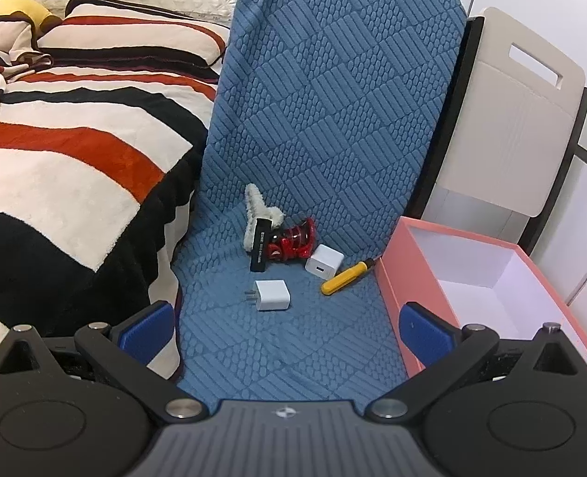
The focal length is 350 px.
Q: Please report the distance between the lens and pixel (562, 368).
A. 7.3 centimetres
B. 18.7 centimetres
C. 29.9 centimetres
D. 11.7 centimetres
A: A.
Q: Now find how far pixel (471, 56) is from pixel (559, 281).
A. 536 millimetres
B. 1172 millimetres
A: A.
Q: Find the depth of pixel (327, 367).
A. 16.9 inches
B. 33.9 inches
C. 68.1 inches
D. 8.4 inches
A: A.
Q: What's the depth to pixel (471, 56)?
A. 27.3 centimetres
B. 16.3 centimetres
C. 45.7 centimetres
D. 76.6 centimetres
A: C.
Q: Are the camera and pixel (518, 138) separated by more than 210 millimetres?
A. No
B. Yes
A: B.
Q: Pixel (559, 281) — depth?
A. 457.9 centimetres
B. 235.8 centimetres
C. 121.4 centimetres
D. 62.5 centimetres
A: D.
